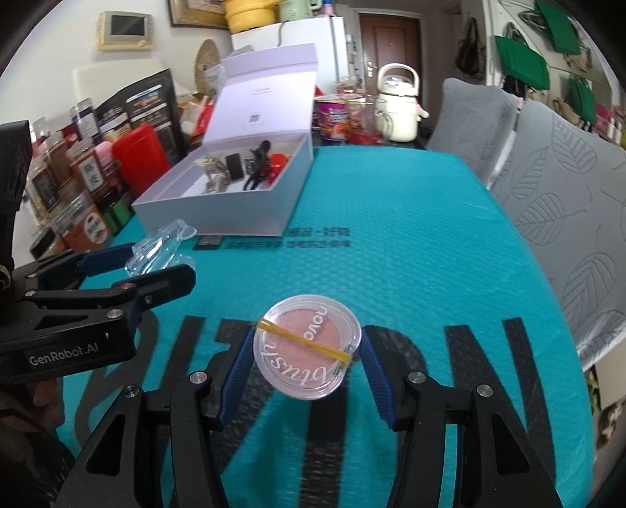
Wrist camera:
### Could you estimate how much farther pixel (147,178) is from the camera than pixel (397,258)? Answer in centimetres. No need to be exact. Answer in JSON.
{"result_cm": 15}

### What's the as-the-crow-flies distance from pixel (441,199) to pixel (397,258)? Answer in centimetres. No need to be exact. Answer in JSON.
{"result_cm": 14}

### what depth is pixel (305,271) at
Answer in centimetres. No need to be exact. Answer in JSON.
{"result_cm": 22}

### Relative to the camera, is pixel (441,199) nearer than pixel (267,305)? Answer in JSON.
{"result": false}

### Taking depth into account, what's the distance between pixel (257,101) and pixel (238,302)? Answer in centimetres. No need to be exact. Answer in JSON.
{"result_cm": 42}

### Distance of pixel (257,101) from the lens? Answer in centimetres. No need to be exact. Answer in JSON.
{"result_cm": 40}

### What's the distance from my viewpoint to pixel (238,302)? Answer in centimetres. No need to be exact. Answer in JSON.
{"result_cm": 21}

